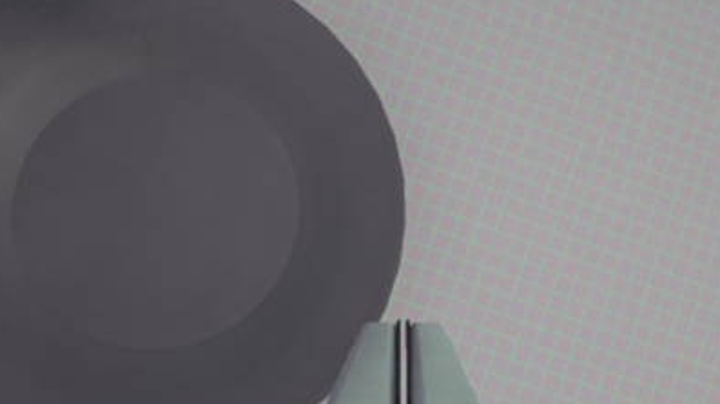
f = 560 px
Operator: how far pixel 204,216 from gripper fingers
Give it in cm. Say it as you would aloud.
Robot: Fourteen centimetres.
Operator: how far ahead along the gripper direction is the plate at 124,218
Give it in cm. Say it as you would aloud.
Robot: Eleven centimetres.
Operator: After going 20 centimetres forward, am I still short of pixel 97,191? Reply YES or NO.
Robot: NO.
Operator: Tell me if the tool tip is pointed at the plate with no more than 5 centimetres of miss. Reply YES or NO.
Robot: NO.
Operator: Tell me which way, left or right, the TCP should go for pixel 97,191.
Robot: Left.
